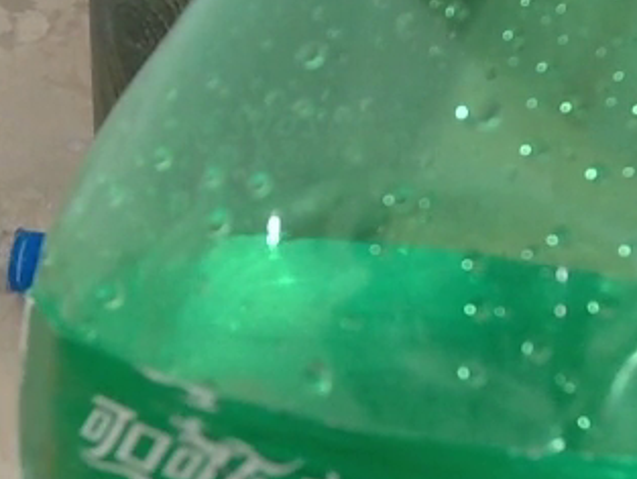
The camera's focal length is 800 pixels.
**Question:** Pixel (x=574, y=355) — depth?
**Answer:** I'd estimate 0.052 metres.

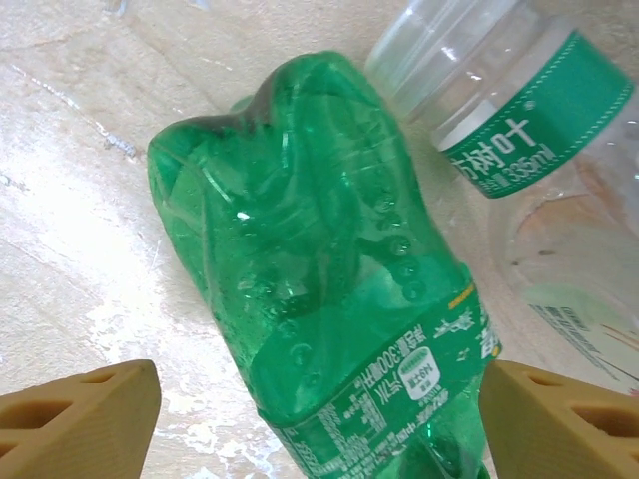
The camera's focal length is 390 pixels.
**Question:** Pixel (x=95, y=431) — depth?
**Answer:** I'd estimate 0.070 metres.

